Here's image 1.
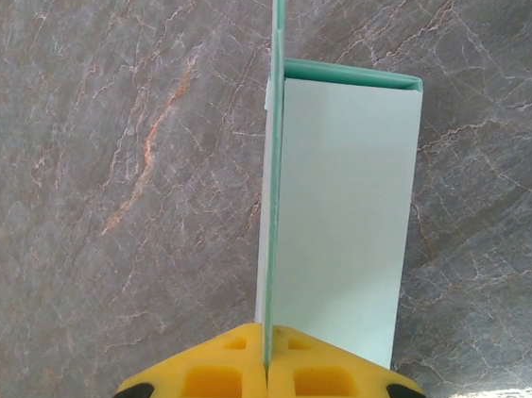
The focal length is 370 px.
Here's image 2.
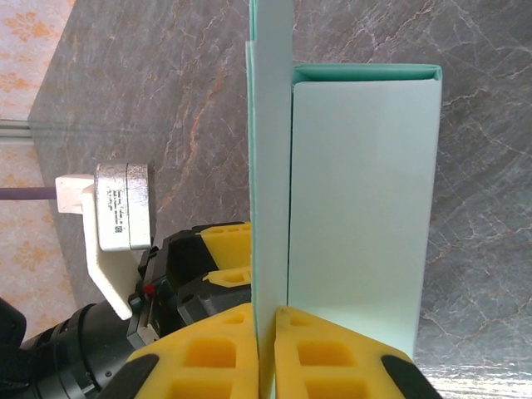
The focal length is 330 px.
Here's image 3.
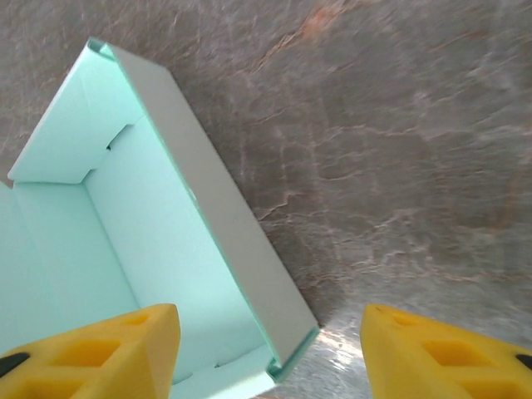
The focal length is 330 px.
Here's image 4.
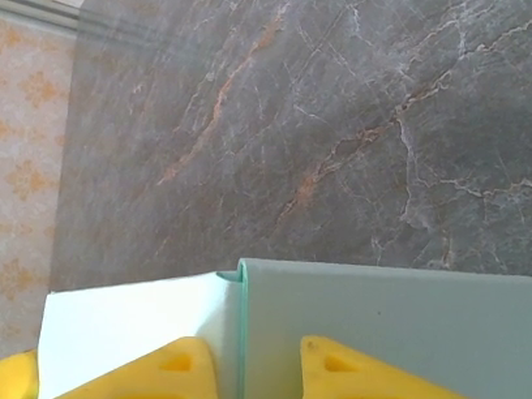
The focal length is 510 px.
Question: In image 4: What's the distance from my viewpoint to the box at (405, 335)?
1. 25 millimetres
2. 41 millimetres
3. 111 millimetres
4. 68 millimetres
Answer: 3

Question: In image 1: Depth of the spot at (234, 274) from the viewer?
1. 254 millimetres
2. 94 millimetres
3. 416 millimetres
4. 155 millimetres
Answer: 1

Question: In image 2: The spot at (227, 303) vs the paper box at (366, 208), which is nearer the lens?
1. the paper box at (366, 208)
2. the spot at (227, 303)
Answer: 1

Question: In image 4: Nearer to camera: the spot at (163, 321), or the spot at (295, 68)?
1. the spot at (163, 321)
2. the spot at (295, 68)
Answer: 1

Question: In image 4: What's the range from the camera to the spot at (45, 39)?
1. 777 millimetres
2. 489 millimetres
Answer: 1

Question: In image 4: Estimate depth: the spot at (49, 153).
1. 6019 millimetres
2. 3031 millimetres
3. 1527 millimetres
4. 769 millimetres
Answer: 4

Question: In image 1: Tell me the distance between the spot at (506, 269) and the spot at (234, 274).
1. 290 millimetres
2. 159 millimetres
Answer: 2

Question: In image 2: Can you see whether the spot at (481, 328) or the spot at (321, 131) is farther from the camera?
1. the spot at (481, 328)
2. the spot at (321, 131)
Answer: 1

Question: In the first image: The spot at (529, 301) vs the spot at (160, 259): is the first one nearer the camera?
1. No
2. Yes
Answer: 2

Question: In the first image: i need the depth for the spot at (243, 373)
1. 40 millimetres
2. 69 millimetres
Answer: 2

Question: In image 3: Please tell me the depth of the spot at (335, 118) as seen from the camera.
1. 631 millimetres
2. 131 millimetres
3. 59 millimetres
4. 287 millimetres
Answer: 2

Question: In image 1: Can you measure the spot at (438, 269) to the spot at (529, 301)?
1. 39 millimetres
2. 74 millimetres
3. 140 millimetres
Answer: 1

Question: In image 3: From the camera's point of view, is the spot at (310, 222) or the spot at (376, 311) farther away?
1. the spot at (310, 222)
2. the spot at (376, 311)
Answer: 1

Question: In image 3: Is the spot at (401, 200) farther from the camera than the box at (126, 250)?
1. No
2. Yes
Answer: 1

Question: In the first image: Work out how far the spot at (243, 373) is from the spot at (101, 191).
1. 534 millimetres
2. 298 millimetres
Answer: 2

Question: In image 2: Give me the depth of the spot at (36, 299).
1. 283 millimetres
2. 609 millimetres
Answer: 2

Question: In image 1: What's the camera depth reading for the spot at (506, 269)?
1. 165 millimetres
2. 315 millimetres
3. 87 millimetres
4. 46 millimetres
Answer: 1

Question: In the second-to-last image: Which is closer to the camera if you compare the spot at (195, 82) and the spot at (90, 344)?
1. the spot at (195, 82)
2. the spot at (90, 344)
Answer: 2

